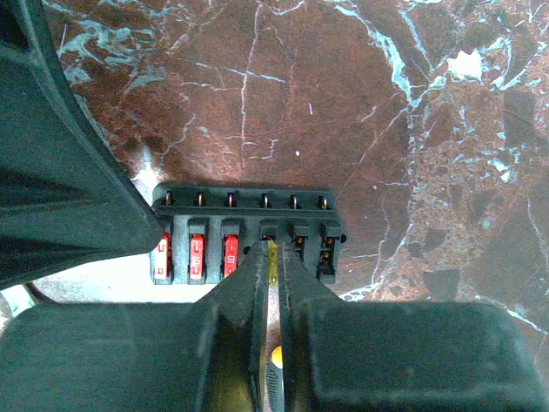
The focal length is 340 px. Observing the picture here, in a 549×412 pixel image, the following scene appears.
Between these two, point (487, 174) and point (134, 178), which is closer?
point (134, 178)

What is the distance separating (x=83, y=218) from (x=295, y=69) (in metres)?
0.12

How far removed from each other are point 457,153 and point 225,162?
5.12 inches

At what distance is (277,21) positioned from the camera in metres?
0.16

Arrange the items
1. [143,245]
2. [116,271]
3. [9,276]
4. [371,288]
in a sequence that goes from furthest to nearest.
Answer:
[371,288]
[116,271]
[143,245]
[9,276]

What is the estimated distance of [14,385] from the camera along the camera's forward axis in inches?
1.17

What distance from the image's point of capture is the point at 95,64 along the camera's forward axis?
15.7 cm

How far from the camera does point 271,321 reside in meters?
0.10

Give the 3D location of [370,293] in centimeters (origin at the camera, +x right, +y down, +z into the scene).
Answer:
(5.8, 5.4, 20.7)

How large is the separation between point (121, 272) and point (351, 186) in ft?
0.44

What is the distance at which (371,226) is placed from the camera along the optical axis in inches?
7.73

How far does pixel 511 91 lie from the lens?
18.7 cm

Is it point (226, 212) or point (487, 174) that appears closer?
point (226, 212)

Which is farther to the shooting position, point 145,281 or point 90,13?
point 145,281

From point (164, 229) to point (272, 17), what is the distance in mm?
111

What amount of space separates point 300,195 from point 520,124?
135 millimetres

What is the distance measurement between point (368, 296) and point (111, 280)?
148 mm

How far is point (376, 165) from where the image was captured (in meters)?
0.19

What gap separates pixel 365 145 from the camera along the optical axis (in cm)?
18.4

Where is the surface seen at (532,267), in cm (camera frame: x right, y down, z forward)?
(16.9, 4.0, 21.9)

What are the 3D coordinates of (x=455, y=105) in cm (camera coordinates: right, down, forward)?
(9.9, -5.5, 18.5)

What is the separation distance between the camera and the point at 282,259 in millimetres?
119

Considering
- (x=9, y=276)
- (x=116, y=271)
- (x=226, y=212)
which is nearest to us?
(x=9, y=276)
